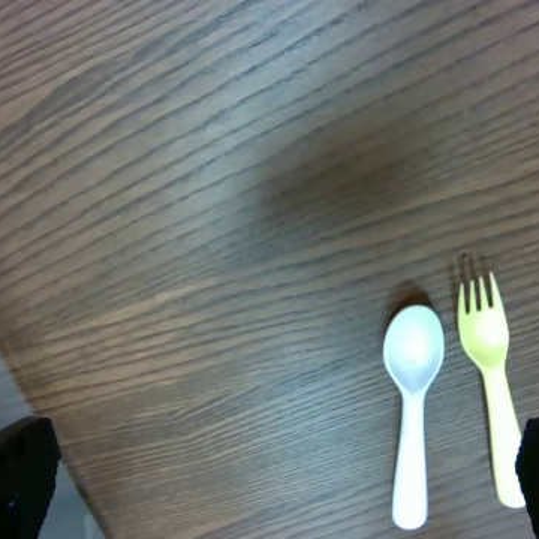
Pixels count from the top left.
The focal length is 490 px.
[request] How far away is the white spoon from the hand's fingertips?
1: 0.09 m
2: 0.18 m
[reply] 2
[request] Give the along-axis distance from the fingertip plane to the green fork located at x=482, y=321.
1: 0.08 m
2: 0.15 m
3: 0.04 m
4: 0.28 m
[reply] 2
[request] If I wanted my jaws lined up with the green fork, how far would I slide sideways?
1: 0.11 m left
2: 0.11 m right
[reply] 2
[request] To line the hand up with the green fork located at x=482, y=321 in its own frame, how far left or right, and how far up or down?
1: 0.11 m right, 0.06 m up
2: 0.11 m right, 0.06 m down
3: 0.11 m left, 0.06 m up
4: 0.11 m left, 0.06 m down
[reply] 2
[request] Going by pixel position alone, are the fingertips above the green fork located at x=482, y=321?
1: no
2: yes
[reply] 1
